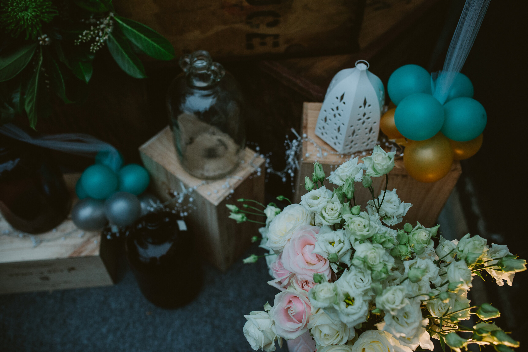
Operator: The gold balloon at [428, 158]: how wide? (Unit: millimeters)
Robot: 86 mm
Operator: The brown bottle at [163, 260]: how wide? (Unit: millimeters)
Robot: 145 mm
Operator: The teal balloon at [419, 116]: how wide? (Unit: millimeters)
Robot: 82 mm
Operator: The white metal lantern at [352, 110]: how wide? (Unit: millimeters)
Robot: 109 mm
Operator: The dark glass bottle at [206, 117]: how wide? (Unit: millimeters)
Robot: 169 mm
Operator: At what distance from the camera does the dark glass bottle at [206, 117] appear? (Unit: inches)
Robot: 37.9 in
